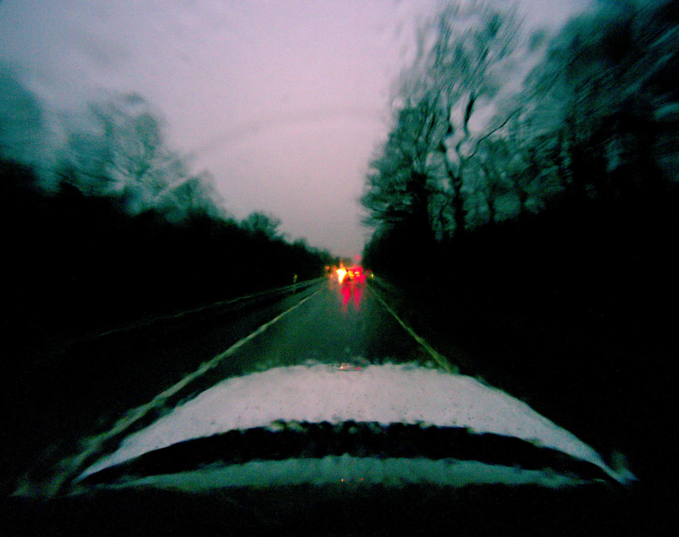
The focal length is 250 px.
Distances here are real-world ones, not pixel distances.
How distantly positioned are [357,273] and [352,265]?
0.96m

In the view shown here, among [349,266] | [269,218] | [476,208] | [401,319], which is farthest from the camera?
[269,218]

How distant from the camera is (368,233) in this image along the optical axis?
3252 cm

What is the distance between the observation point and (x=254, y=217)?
3981 centimetres

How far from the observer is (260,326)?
663 cm

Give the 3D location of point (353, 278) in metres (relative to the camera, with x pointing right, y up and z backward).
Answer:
(0.86, -1.11, -24.70)

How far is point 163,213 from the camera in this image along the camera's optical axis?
1852cm

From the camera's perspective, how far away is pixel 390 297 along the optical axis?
525 inches

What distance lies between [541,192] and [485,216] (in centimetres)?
580

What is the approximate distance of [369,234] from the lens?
32830 mm

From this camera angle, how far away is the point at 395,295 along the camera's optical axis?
577 inches

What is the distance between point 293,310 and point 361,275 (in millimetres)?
15504

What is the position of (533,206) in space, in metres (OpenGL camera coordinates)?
(9.35, 2.96, -12.55)

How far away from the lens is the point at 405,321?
724cm

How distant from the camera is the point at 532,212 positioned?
1124cm

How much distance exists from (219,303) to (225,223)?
22673 millimetres

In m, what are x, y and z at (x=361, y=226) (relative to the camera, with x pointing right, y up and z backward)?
(2.24, 5.20, -33.04)

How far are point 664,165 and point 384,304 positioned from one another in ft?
28.0

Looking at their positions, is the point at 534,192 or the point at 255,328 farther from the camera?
the point at 534,192

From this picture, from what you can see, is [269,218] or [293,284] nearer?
[293,284]

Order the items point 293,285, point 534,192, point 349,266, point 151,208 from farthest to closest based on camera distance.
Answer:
point 293,285
point 349,266
point 151,208
point 534,192

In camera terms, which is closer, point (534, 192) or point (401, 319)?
point (401, 319)

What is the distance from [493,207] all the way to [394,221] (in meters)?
19.3
